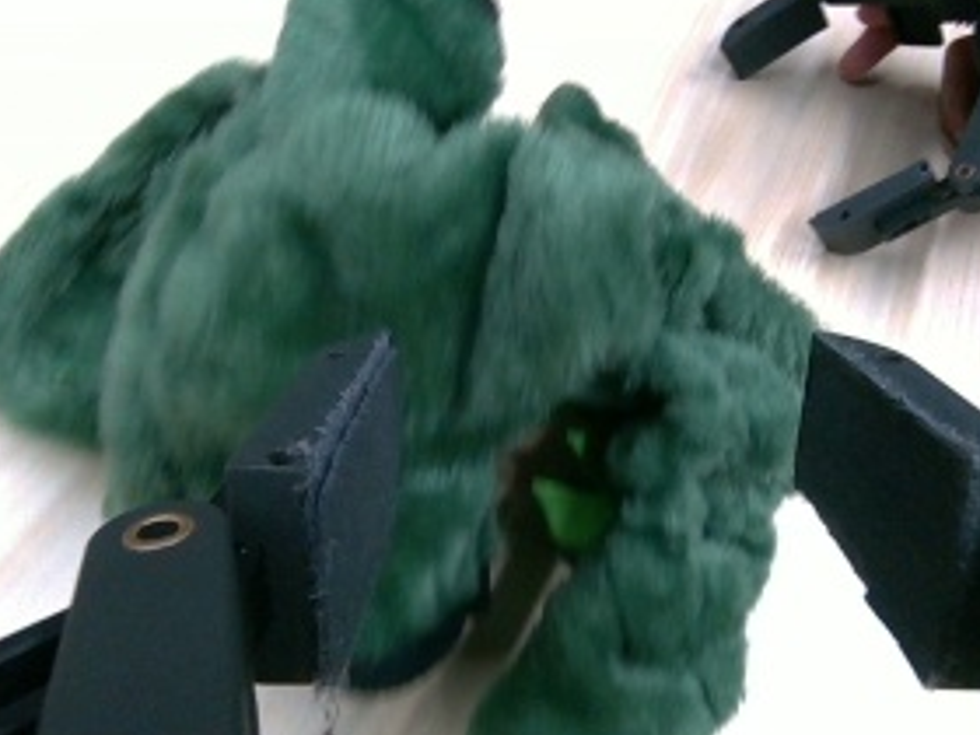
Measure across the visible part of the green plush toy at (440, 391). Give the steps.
Physical size ≈ 19.6 cm
Endpoints: (151, 109), (739, 683)
Size in pixels = √((739 - 151)² + (683 - 109)²) = 822 px
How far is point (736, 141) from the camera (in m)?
0.295
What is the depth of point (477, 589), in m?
0.160
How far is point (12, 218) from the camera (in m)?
0.225
